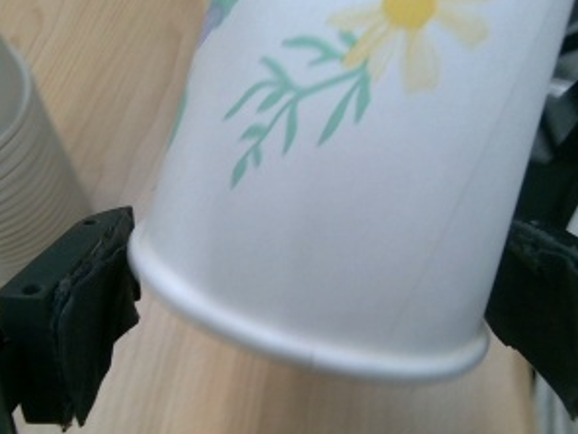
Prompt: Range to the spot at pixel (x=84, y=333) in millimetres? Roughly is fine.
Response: Around 70 mm.

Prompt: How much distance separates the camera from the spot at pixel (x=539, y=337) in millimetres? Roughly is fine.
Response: Its depth is about 80 mm.

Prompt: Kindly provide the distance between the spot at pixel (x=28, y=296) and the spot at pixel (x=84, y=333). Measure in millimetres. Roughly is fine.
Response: Straight line: 13 mm.

